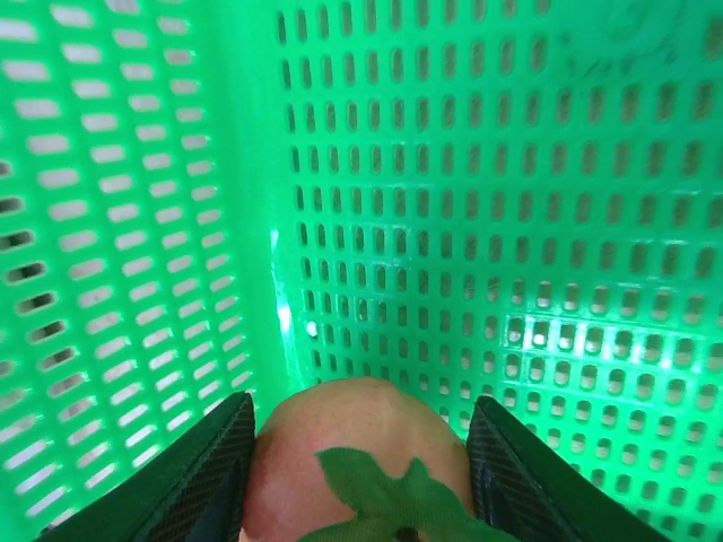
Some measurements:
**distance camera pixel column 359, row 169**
12.7 centimetres

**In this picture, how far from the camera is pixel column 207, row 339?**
13.9 centimetres

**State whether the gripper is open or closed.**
Partly open, around an object

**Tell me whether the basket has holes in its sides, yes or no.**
Yes, the basket's sides have rows of holes.

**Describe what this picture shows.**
Two black gripper fingers are on either side of a round, orange-pink object with a green leafy top, in front of the inside of a green plastic basket full of holes.

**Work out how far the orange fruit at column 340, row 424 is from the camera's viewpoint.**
9.2 centimetres

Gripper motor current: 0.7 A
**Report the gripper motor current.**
0.7 A

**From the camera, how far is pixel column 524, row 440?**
7.9 centimetres

